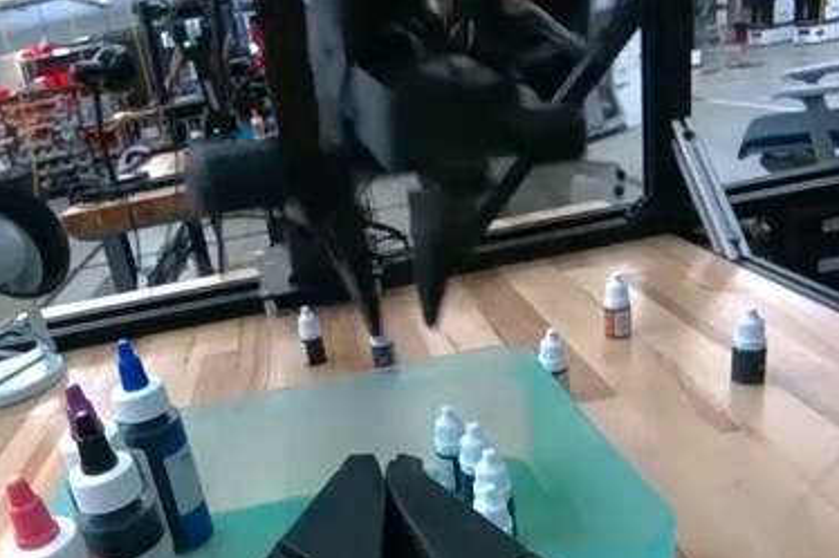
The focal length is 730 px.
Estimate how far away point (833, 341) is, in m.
0.489
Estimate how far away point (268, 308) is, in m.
0.778
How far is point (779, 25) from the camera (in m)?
3.362
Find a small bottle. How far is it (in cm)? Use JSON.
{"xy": [750, 337], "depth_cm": 45.6}
